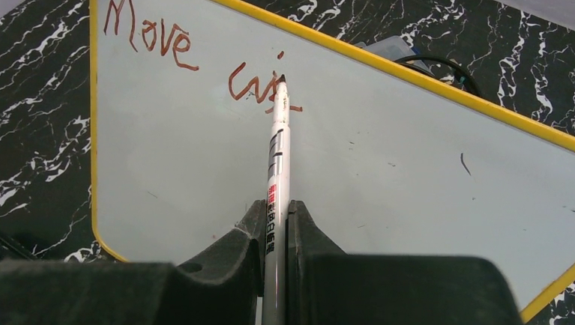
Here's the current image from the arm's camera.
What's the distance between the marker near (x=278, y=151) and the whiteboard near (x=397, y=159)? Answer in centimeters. About 7.6 centimeters, straight-line.
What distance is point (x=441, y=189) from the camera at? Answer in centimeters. 18.3 centimeters or so.
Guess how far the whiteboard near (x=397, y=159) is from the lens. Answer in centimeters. 18.7 centimeters or so.
